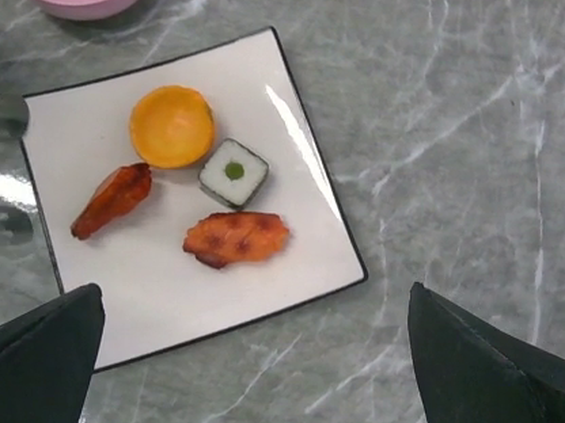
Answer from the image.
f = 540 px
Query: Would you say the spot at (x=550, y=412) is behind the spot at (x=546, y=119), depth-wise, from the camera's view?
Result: No.
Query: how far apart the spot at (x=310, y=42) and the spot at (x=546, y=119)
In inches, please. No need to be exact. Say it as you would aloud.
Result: Eight inches.
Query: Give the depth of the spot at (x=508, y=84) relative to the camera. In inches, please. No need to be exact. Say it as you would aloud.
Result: Eighteen inches.
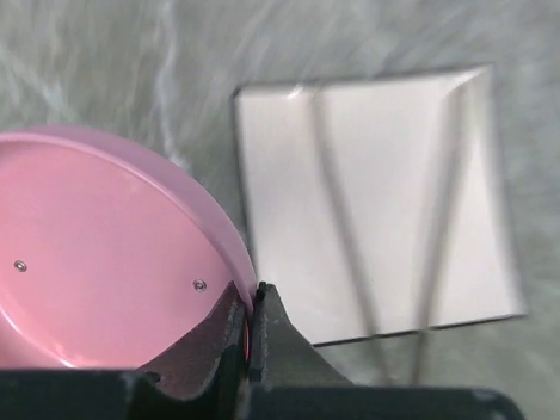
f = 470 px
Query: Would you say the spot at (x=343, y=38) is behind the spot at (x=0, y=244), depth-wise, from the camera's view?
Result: Yes.
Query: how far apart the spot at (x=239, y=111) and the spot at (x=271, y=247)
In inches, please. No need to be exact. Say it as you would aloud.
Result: Four inches.
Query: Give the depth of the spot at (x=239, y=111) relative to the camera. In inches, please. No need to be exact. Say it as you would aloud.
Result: Fifteen inches.
